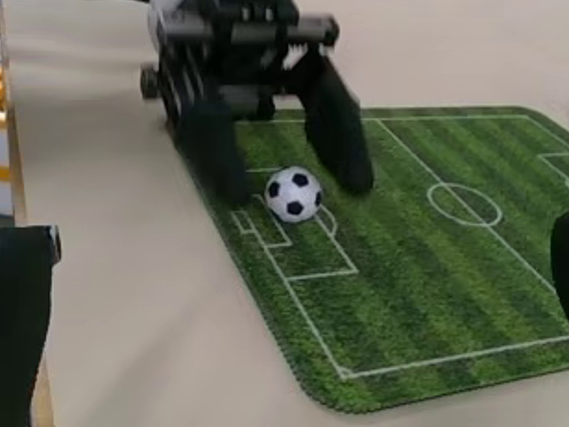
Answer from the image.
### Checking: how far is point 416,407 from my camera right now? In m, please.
The camera is 0.217 m from point 416,407.

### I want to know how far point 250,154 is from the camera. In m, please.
I'd estimate 0.334 m.

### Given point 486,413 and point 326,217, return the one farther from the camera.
Farther: point 326,217

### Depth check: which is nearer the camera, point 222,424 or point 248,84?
Point 222,424.

